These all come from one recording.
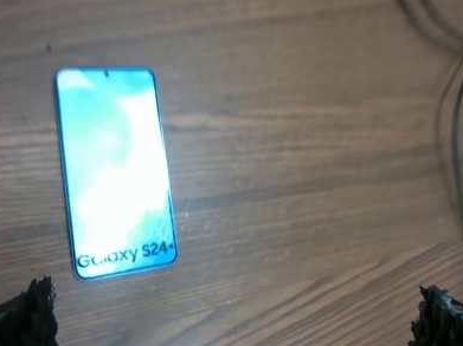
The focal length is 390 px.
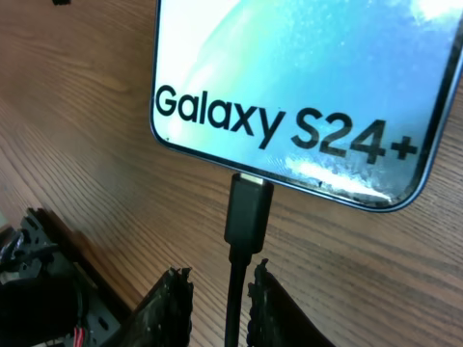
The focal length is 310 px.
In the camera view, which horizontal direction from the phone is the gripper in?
left
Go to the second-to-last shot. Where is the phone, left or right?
left
